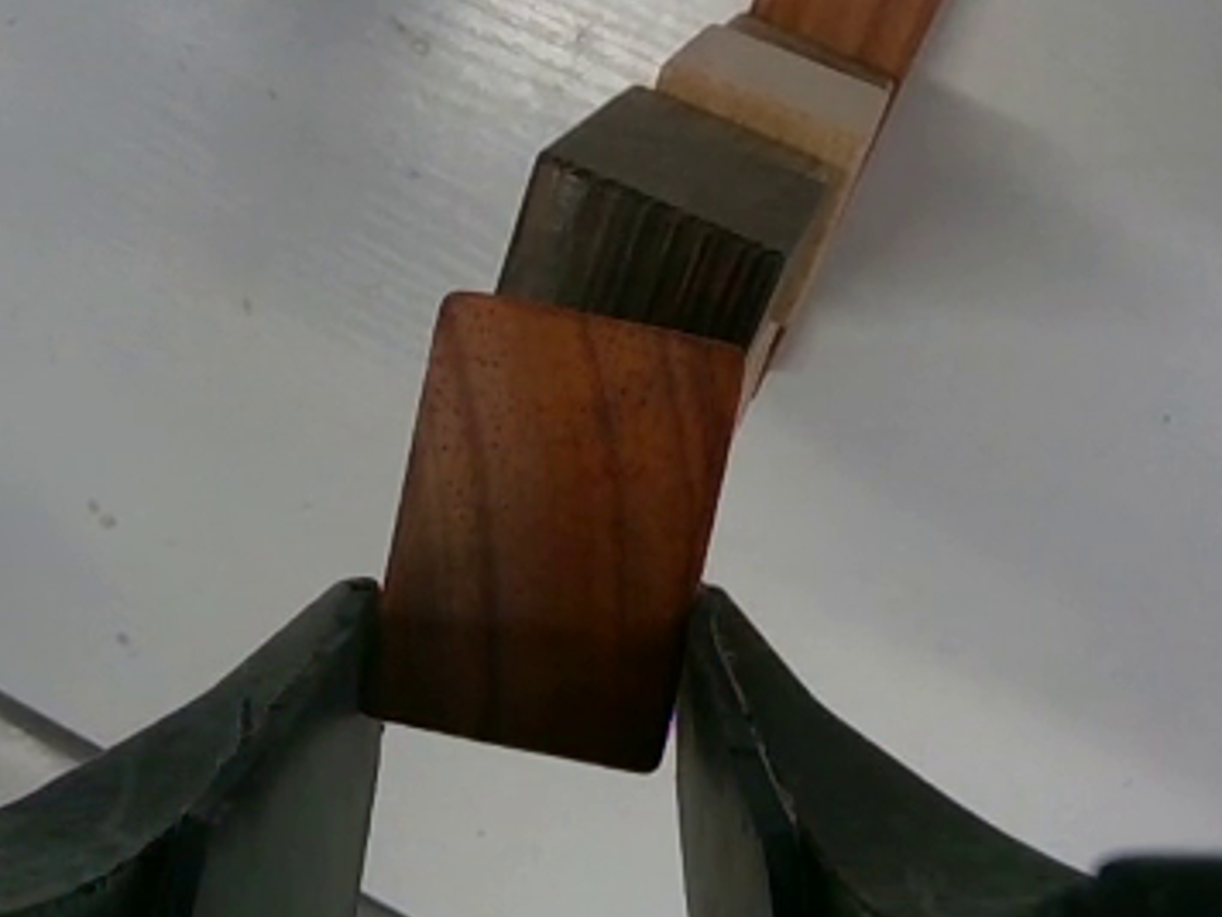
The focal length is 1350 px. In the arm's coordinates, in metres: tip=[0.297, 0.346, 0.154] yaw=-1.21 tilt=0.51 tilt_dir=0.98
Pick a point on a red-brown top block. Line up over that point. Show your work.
Red-brown top block: at (557, 506)
Where the gripper would land: (528, 613)
Error right in the image ≈ 0.004 m
Error up in the image ≈ 0.014 m
Image right, in the arm's axes = (cos(yaw), sin(yaw)) = (cos(-1.21), sin(-1.21)) = (0.353, -0.936)
Image up, in the arm's axes = (-sin(yaw), cos(yaw)) = (0.936, 0.353)
Move = error right × image right + error up × image up = 0.004 × (0.353, -0.936) + 0.014 × (0.936, 0.353) = (0.015, 0.001) m
Target = tip + move = (0.297, 0.346) + (0.015, 0.001) = (0.312, 0.347) m
Length of the move = √(0.015² + 0.001²) = 0.015 m
Lined up already (within 0.02 m)? 0.015 < 0.02, so yes
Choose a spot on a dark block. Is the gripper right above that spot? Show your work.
Dark block: at (636, 231)
Where the gripper would land: (528, 613)
Error right in the image ≈ 0.006 m
Error up in the image ≈ 0.037 m
Image right, in the arm's axes = (cos(yaw), sin(yaw)) = (cos(-1.21), sin(-1.21)) = (0.353, -0.936)
Image up, in the arm's axes = (-sin(yaw), cos(yaw)) = (0.936, 0.353)
Move = error right × image right + error up × image up = 0.006 × (0.353, -0.936) + 0.037 × (0.936, 0.353) = (0.037, 0.007) m
Target = tip + move = (0.297, 0.346) + (0.037, 0.007) = (0.334, 0.353) m
Length of the move = √(0.037² + 0.007²) = 0.038 m
Lined up (within 0.02 m)? 0.038 ≥ 0.02, so no
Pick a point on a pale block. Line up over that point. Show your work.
Pale block: at (774, 91)
Where the gripper would land: (528, 613)
Error right in the image ≈ 0.011 m
Error up in the image ≈ 0.043 m
Image right, in the arm's axes = (cos(yaw), sin(yaw)) = (cos(-1.21), sin(-1.21)) = (0.353, -0.936)
Image up, in the arm's axes = (-sin(yaw), cos(yaw)) = (0.936, 0.353)
Move = error right × image right + error up × image up = 0.011 × (0.353, -0.936) + 0.043 × (0.936, 0.353) = (0.044, 0.005) m
Target = tip + move = (0.297, 0.346) + (0.044, 0.005) = (0.341, 0.351) m
Length of the move = √(0.044² + 0.005²) = 0.044 m
Lined up already (within 0.02 m)? 0.044 ≥ 0.02, so no
